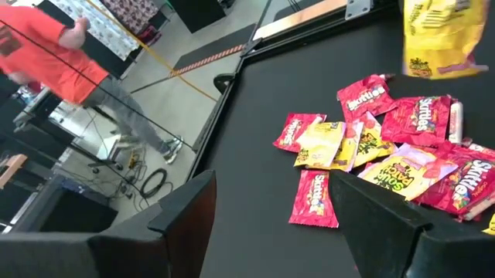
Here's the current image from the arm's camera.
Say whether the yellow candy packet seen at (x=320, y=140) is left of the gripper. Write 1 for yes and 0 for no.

0

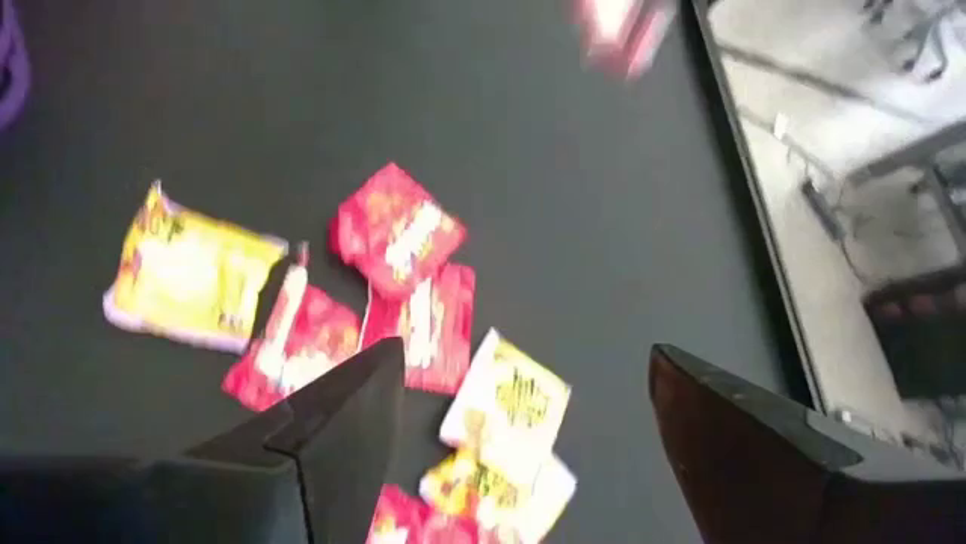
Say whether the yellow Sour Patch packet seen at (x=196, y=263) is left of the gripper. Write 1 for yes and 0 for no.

1

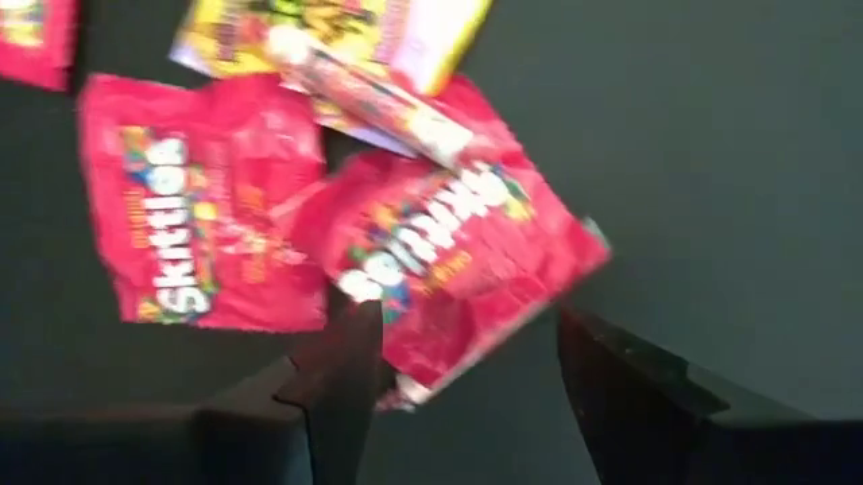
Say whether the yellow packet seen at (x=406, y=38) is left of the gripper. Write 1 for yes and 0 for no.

1

